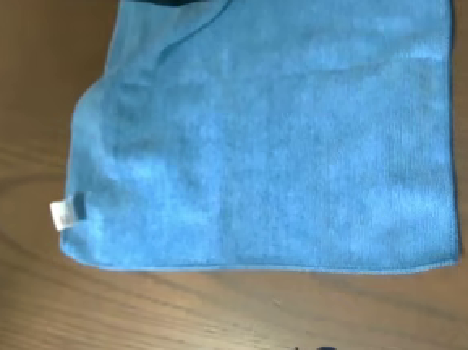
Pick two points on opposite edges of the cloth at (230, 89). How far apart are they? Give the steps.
Physical size ~ 28.6 cm
Endpoints: (89, 89), (449, 89)
Apparent size = 449 - 89 = 360 px
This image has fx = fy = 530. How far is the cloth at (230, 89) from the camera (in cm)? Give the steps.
Distance from the camera = focal length * physical size / apparent size = 530 * 28.6 / 360 = 42.1 cm
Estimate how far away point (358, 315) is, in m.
0.354
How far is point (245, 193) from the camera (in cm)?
38.6
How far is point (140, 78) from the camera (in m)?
0.424
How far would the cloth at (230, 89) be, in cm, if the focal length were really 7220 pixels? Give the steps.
Distance from the camera = focal length * physical size / apparent size = 7220 * 28.6 / 360 = 573.6 cm
